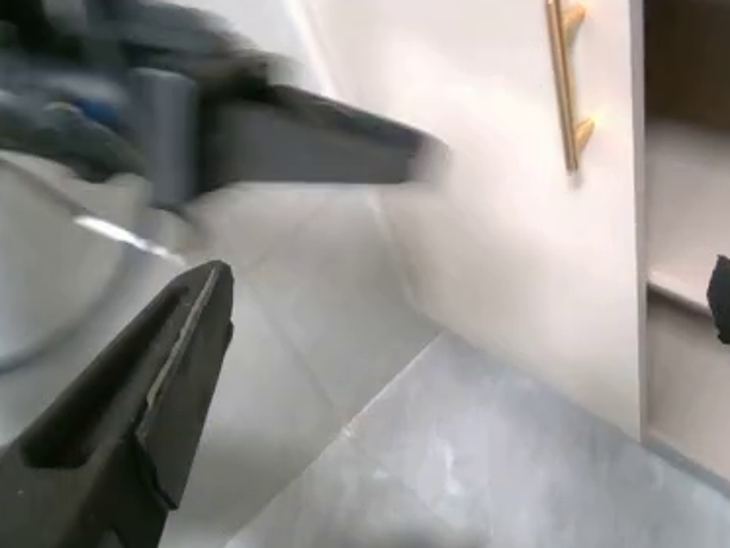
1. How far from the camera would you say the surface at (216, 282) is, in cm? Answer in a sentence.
Along the camera's viewing axis, the surface at (216, 282) is 11.0cm out.
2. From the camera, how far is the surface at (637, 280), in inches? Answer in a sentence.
From where the picture was taken, the surface at (637, 280) is about 23.0in away.
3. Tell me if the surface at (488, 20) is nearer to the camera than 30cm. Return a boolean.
false
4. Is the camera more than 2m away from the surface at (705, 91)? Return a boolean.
false
